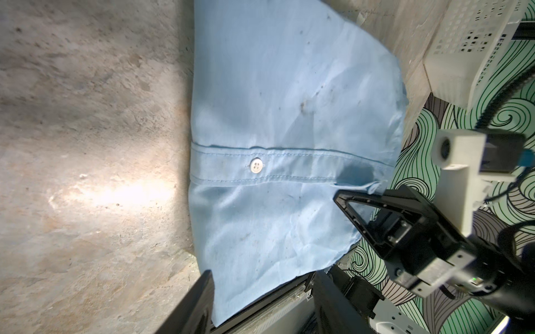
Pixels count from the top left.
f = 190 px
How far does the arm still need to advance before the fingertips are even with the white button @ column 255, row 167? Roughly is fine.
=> Roughly 7 centimeters.
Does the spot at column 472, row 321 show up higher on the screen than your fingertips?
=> Nope.
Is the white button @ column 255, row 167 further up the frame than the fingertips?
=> Yep.
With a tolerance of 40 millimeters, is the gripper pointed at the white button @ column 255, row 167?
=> yep
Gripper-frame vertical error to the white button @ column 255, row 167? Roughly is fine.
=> 2 centimeters up.
